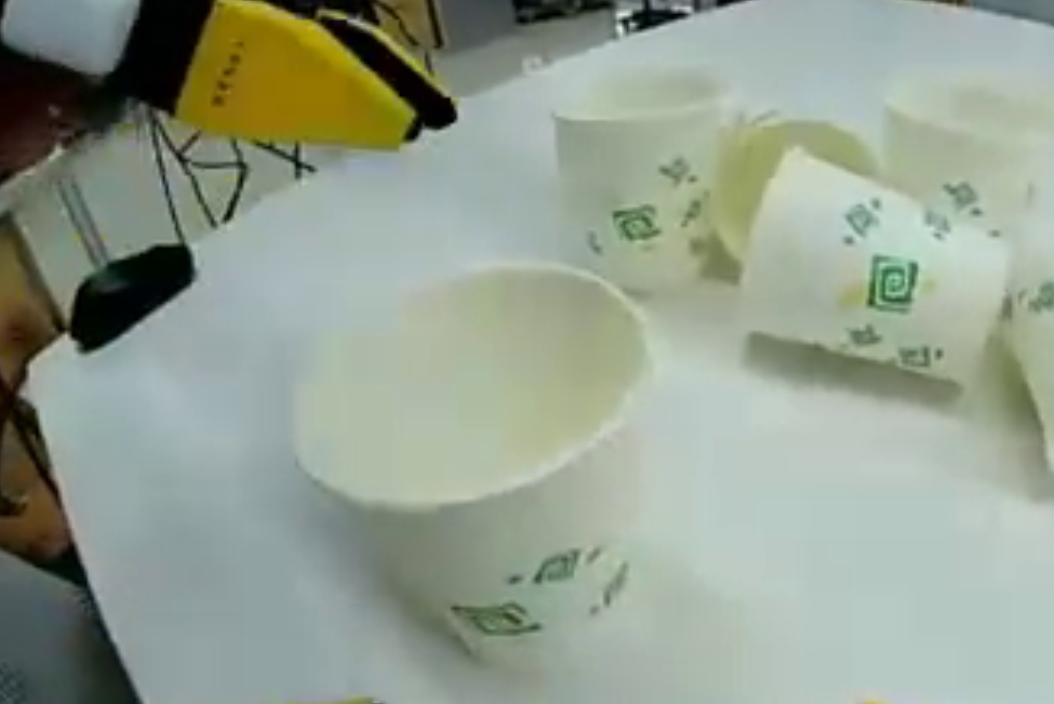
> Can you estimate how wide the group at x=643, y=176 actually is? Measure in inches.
2.5 inches.
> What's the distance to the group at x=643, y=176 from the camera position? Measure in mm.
253 millimetres.
